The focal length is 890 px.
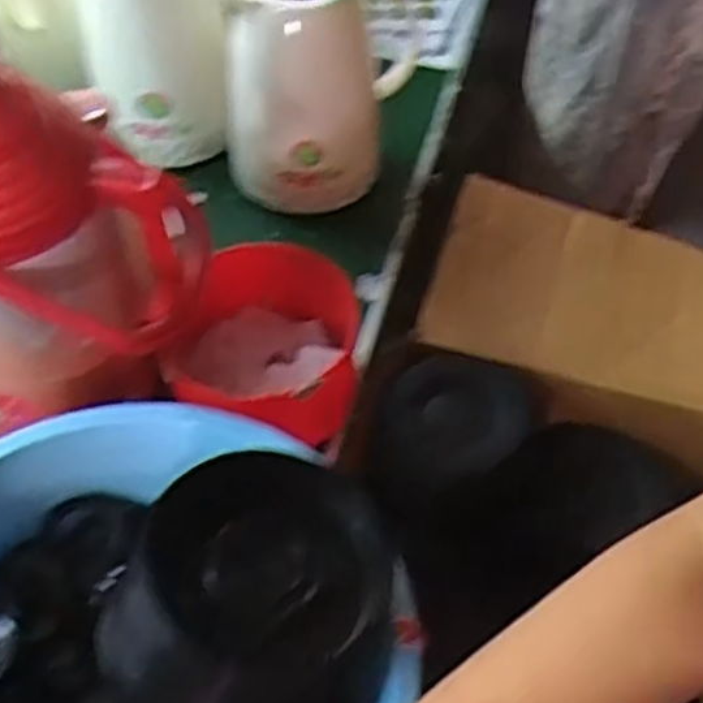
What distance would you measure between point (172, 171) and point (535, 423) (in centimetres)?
51.1

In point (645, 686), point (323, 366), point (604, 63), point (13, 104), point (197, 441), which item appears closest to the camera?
point (645, 686)

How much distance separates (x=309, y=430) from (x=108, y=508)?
17.8 cm

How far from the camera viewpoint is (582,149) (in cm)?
132.5

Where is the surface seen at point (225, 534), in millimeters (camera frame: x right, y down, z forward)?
(-80, 117, 571)

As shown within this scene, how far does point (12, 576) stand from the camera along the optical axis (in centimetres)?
65.8

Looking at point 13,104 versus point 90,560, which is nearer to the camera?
point 13,104

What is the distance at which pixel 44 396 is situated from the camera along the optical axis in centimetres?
70.0

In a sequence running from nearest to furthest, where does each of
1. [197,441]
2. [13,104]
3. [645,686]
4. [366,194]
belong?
[645,686] < [13,104] < [197,441] < [366,194]

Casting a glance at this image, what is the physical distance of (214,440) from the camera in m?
0.670

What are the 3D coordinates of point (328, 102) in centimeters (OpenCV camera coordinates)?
(-2.3, -25.9, 92.9)

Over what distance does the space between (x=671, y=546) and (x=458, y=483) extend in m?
0.451

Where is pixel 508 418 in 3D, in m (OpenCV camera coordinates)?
(0.162, 0.069, 0.908)

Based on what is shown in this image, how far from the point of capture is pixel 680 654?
0.381 meters

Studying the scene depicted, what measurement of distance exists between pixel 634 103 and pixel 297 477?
2.697 feet

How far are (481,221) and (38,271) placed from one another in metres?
0.526

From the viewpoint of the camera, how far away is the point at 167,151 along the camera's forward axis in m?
1.035

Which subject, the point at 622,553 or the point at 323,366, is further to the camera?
the point at 323,366

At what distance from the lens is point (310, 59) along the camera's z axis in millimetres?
900

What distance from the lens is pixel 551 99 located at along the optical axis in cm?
129.3

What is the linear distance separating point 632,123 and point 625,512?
60.7 cm

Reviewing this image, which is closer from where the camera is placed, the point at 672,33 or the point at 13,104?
the point at 13,104

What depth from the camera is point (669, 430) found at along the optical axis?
0.908 metres
